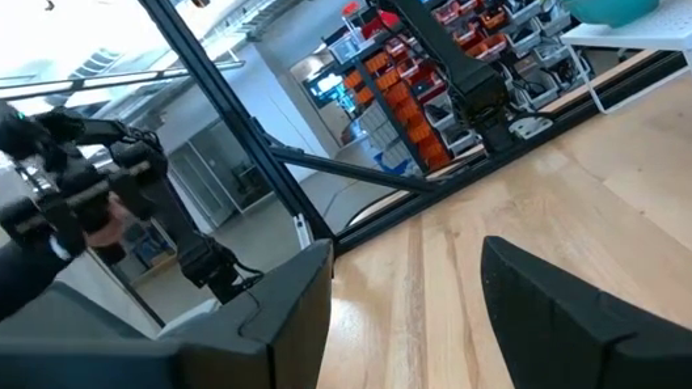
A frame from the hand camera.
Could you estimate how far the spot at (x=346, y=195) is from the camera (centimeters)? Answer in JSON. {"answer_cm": 373}
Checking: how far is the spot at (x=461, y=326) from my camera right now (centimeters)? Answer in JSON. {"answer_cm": 41}
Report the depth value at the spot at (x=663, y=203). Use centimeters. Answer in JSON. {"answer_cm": 38}
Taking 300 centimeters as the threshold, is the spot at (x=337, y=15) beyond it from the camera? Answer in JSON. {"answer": true}
